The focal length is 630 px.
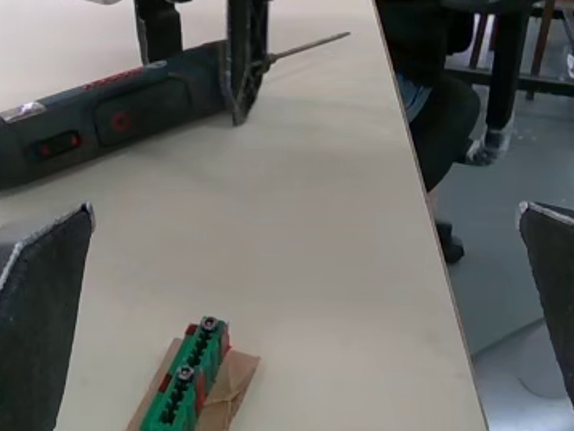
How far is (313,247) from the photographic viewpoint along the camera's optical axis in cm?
26.2

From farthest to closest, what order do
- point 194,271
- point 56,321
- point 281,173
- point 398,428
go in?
1. point 281,173
2. point 194,271
3. point 398,428
4. point 56,321

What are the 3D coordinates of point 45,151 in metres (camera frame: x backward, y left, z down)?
(-0.296, 0.116, -0.031)

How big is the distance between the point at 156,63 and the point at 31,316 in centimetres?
28.4

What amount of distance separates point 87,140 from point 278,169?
96 mm

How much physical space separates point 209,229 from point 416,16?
30.15 inches

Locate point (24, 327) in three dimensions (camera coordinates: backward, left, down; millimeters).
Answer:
(-73, 31, 13)

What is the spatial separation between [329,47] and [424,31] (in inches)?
21.50

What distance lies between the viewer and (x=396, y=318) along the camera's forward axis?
230mm

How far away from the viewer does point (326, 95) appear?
1.270 ft

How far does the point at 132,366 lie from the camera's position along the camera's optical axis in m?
0.207

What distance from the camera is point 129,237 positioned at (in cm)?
26.3

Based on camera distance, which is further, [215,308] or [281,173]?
[281,173]

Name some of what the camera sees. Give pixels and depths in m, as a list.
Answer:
- electric screwdriver (105, 114): 0.311 m

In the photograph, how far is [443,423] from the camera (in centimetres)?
19.2

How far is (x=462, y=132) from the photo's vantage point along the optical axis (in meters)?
1.044

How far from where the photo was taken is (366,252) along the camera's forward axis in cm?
26.1

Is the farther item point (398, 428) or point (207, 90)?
point (207, 90)
